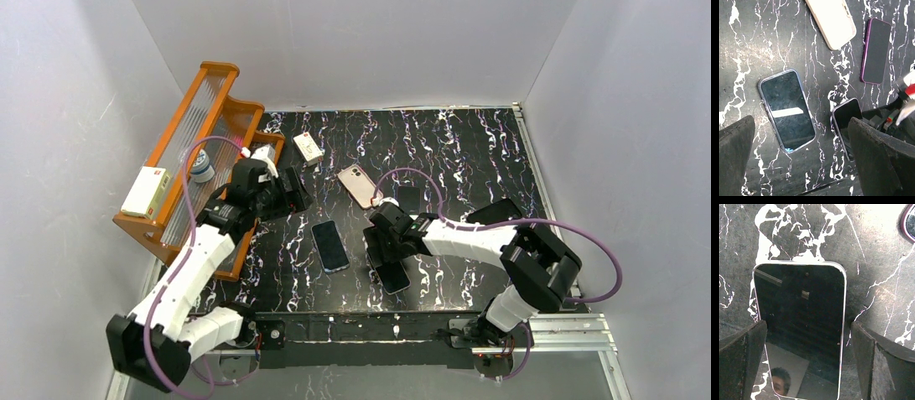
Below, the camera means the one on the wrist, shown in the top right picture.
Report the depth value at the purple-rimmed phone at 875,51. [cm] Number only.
41.1
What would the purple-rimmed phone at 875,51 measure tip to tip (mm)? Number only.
146
